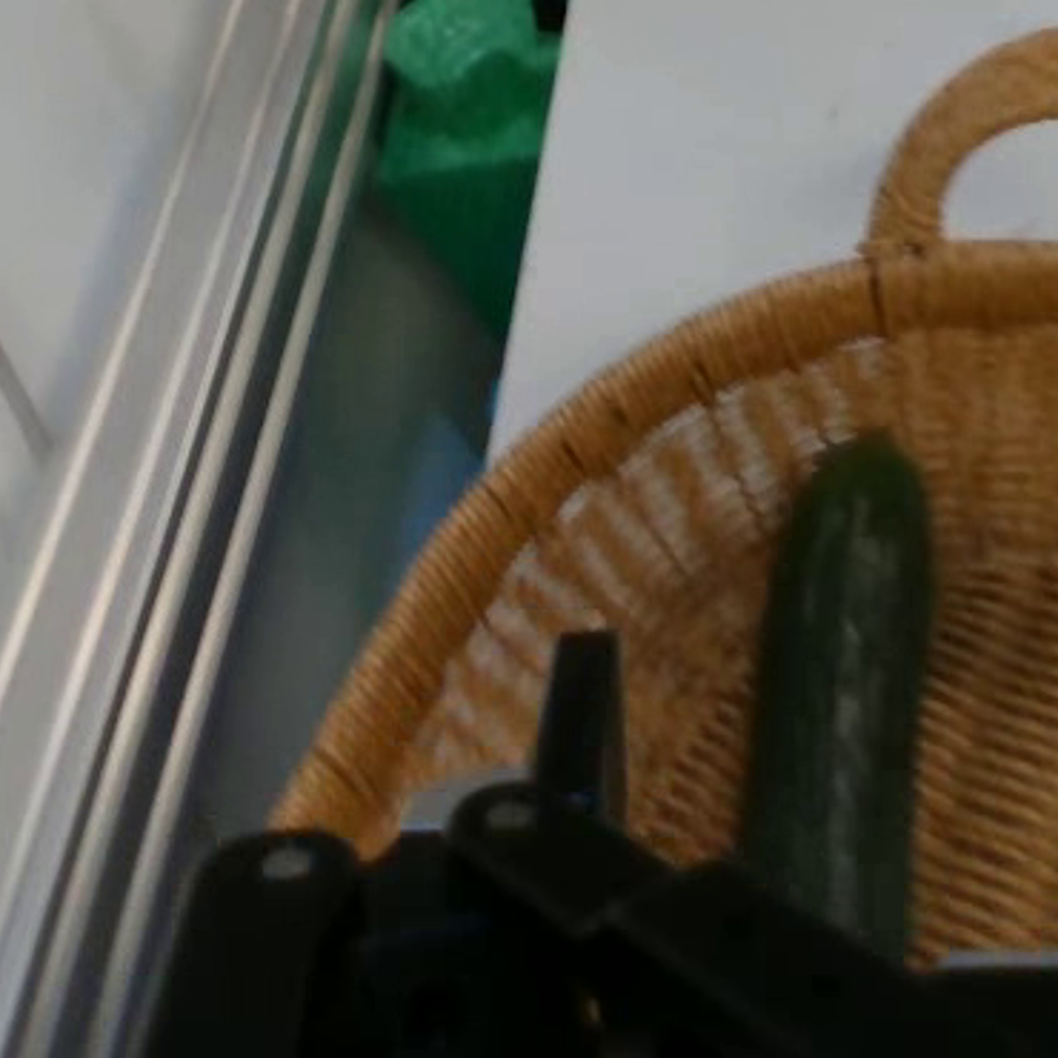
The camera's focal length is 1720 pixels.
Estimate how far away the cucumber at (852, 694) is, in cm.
38.6
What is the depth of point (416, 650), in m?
0.40
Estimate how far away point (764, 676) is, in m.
0.39
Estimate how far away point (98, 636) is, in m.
0.56
